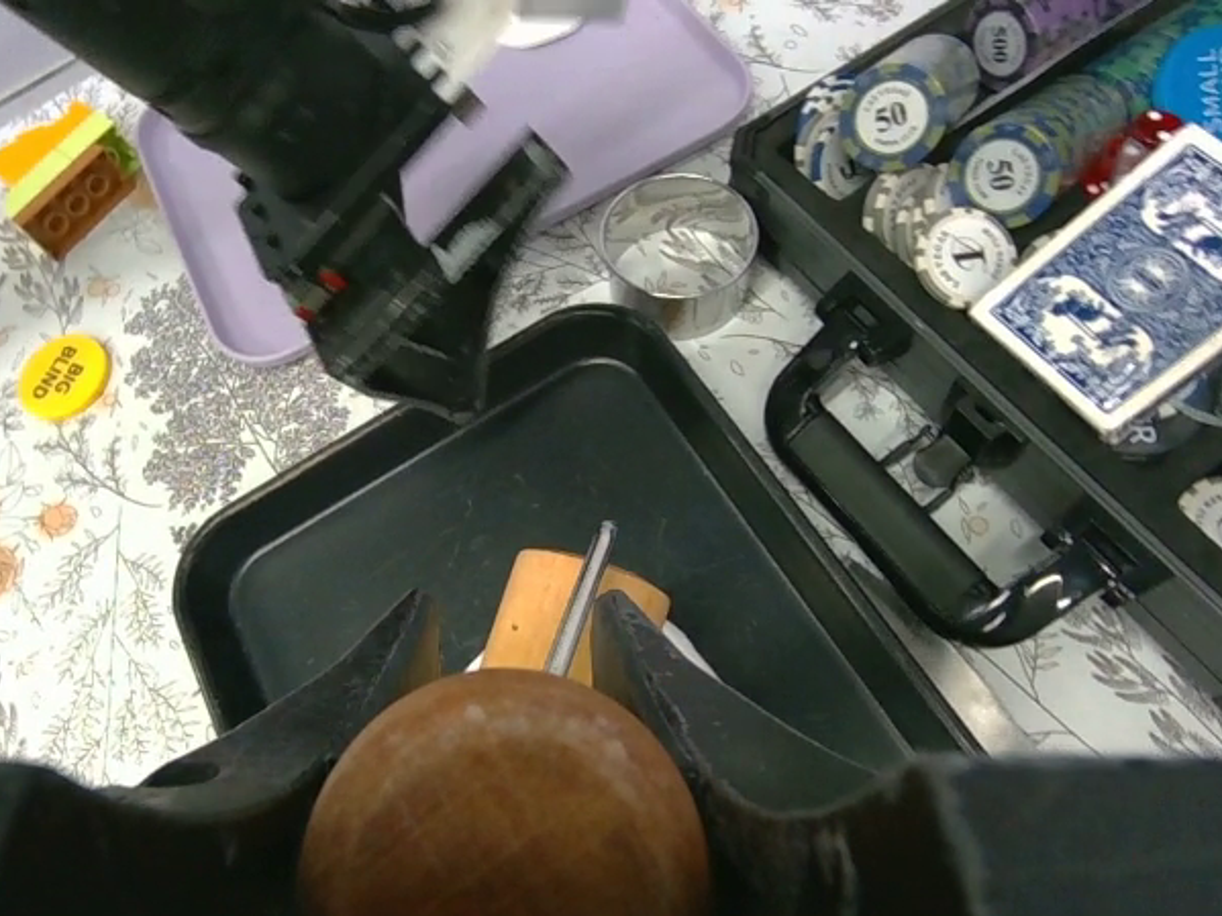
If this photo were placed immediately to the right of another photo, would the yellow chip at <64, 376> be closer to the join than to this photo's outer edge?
yes
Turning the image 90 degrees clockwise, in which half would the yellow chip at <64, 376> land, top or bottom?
top
